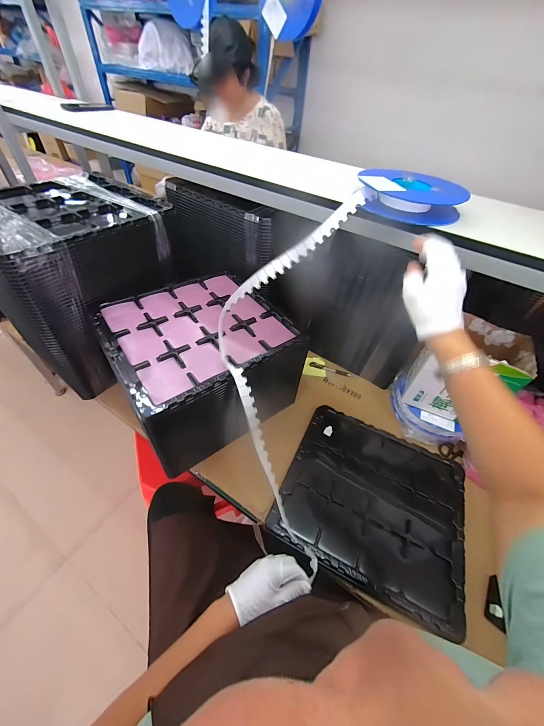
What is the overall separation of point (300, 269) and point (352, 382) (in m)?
0.375

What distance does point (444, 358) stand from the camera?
0.372 m

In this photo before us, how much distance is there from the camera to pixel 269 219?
0.658 metres

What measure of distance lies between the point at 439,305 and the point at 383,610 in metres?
0.523

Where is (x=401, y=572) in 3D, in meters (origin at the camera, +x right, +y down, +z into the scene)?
(0.243, 0.394, 0.516)

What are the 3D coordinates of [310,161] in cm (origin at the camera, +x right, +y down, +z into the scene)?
(11.6, -61.2, 83.4)

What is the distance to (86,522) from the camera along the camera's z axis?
1.407 meters

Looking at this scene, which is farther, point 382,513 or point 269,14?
point 269,14

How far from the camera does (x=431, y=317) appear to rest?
37.0 centimetres

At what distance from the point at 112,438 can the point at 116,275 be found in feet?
4.492

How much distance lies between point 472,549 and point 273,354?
54.2 centimetres

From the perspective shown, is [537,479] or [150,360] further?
[150,360]

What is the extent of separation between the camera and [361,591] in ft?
1.651

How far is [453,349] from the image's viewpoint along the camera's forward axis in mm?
363

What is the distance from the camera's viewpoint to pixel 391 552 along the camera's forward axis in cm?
53.9

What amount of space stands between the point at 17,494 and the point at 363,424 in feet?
5.076

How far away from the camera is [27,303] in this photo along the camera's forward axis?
0.506 meters

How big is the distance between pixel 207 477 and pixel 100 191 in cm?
74.4

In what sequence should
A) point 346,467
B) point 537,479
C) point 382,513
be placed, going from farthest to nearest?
point 346,467 → point 382,513 → point 537,479

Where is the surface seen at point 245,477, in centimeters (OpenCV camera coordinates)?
(-5.9, 25.7, 61.5)

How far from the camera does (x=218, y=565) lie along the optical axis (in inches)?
22.61

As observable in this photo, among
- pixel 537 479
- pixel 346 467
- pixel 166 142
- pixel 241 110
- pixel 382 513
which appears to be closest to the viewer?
pixel 537 479

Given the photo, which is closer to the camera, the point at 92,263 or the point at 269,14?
the point at 92,263
